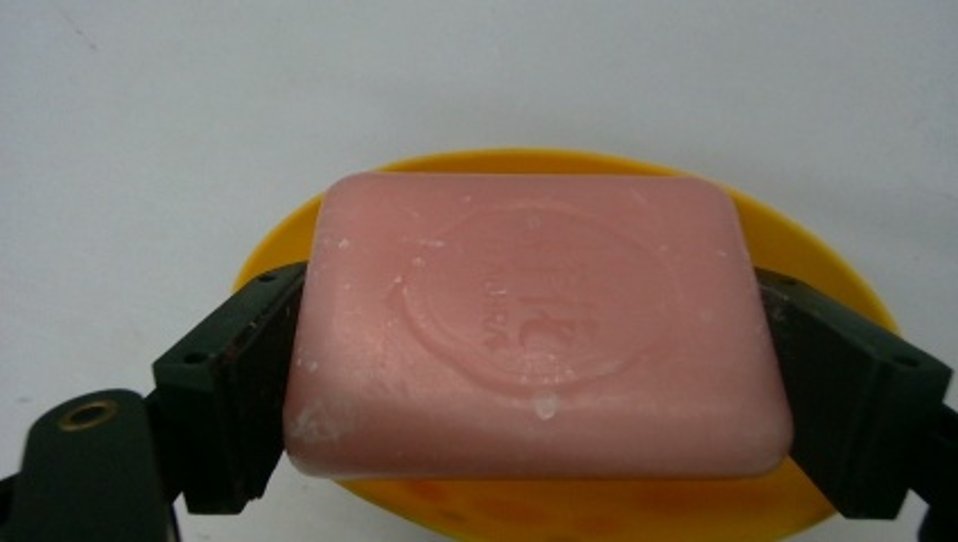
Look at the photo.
What's the grasp width for the pink soap bar?
(A) 1.9 inches
(B) 0.9 inches
(C) 7.8 inches
(D) 3.8 inches
-> A
What does the pink soap bar measure lengthwise?
(A) 4.2 inches
(B) 1.9 inches
(C) 6.3 inches
(D) 2.8 inches
-> D
